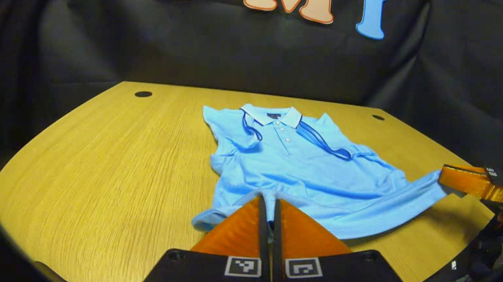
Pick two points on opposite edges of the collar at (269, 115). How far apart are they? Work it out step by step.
True size ≈ 13.8 cm
Opposite edges: (247, 113), (301, 118)
Size in the image = sqrt((301 - 247)^2 + (118 - 113)^2) = 54 px
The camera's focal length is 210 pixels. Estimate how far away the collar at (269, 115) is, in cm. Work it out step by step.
Distance = focal length * true size / size in the image = 210 * 13.8 / 54 = 53.7 cm
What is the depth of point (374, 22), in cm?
69.9
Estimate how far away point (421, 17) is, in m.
0.719
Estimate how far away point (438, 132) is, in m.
0.745
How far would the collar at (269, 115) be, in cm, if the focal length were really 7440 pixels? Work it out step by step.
Distance = focal length * true size / size in the image = 7440 * 13.8 / 54 = 1901.3 cm
